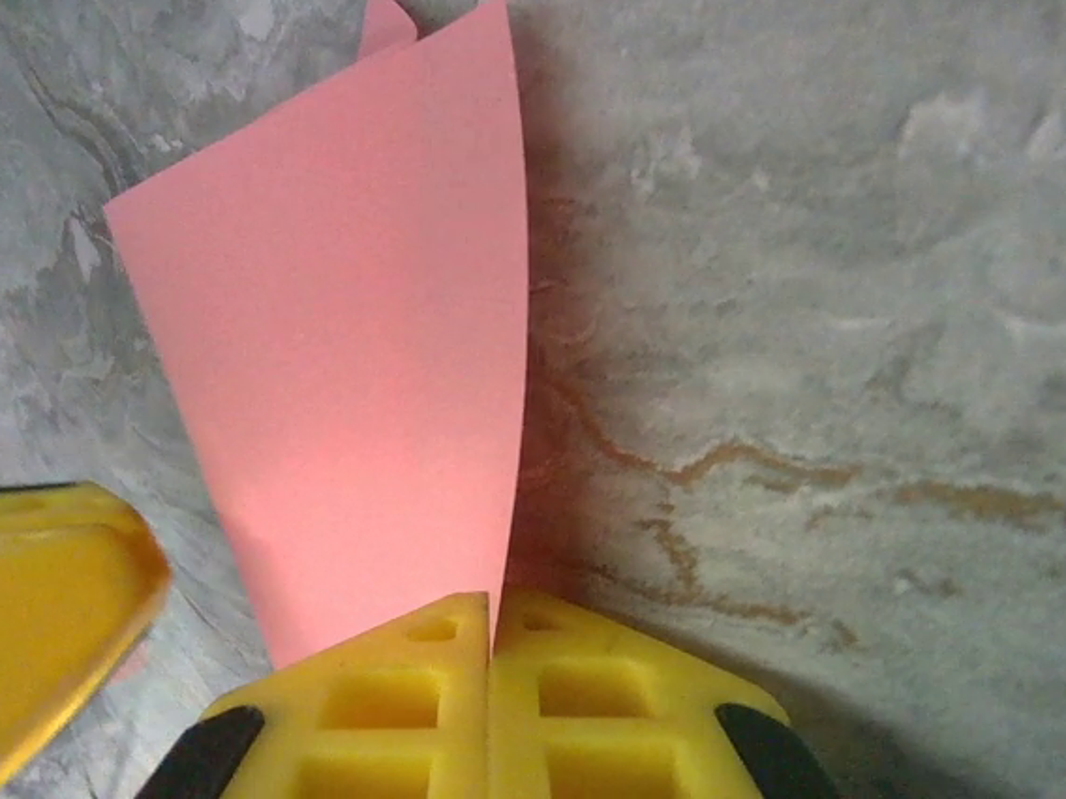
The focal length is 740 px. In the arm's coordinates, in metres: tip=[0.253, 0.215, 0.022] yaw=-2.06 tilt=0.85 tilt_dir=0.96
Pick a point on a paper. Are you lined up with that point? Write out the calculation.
Paper: pixel (348, 329)
Spot straight below the gripper: (535, 597)
Gap right in the image ≈ -0.033 m
Gap up in the image ≈ 0.031 m
Image right, in the arm's axes = (cos(yaw), sin(yaw)) = (cos(-2.06), sin(-2.06)) = (-0.470, -0.883)
Image up, in the arm's axes = (-sin(yaw), cos(yaw)) = (0.883, -0.470)
Move = gap right · image right + gap up · image up = -0.033 · (-0.470, -0.883) + 0.031 · (0.883, -0.470) = (0.043, 0.015) m
New position = tip + move = (0.253, 0.215) + (0.043, 0.015) = (0.296, 0.230) m
Distance to move = √(0.043² + 0.015²) = 0.046 m
Lined up (within 0.02 m)? 0.046 ≥ 0.02, so no
